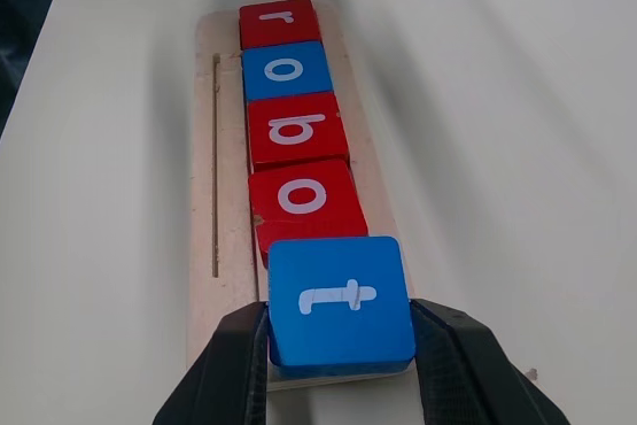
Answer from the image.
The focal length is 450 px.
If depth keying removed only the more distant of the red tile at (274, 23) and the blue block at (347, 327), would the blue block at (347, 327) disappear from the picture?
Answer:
No
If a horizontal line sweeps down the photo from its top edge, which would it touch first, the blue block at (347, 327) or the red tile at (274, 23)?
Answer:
The red tile
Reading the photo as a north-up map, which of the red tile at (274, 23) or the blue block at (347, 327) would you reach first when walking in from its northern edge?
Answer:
The red tile
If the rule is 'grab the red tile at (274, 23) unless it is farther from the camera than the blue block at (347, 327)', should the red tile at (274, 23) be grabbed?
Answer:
No
